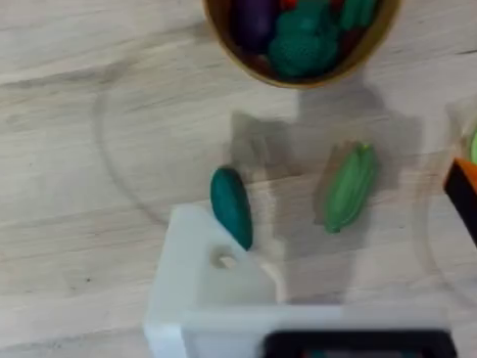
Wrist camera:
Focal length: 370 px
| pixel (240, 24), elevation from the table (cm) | 5 |
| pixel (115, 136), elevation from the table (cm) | 0 |
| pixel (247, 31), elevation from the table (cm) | 5 |
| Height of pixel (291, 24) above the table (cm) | 7 |
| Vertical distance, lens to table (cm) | 38 |
